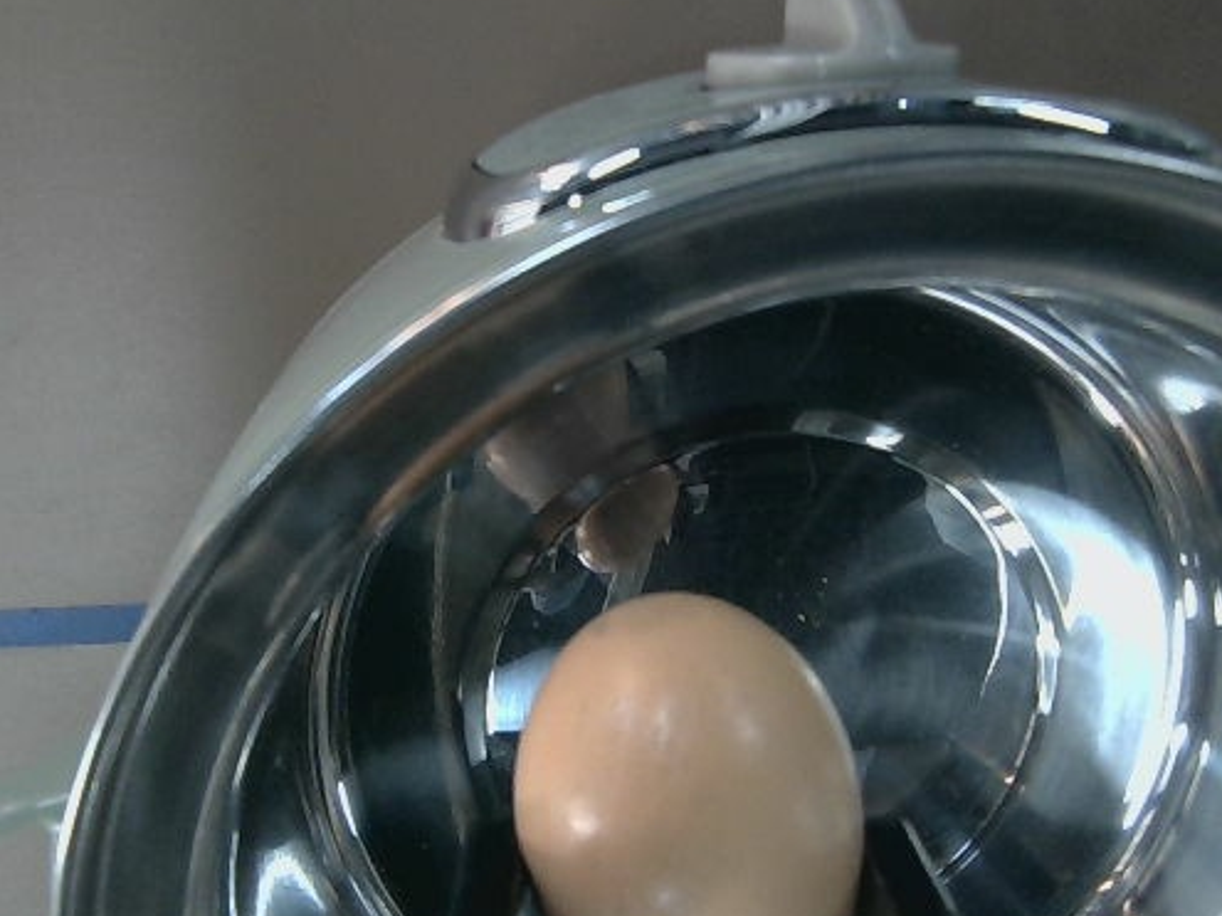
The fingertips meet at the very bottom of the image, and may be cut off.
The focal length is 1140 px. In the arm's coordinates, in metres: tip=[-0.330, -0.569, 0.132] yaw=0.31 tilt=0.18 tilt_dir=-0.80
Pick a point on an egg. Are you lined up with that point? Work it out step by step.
Egg: pixel (685, 783)
Where the gripper would land: (685, 887)
Error right in the picture: about -0.003 m
Error up in the picture: about 0.026 m
Picture right, in the arm's axes = (cos(yaw), sin(yaw)) = (cos(0.31), sin(0.31)) = (0.952, 0.305)
Picture up, in the arm's axes = (-sin(yaw), cos(yaw)) = (-0.305, 0.952)
Move = error right * picture right + error up * picture up = -0.003 * (0.952, 0.305) + 0.026 * (-0.305, 0.952) = (-0.011, 0.024) m
Goal = tip + move = (-0.330, -0.569) + (-0.011, 0.024) = (-0.341, -0.545) m
Length of the move = sqrt((-0.011)^2 + 0.024^2) = 0.026 m
Lined up (within 0.02 m)? 0.026 >= 0.02, so no
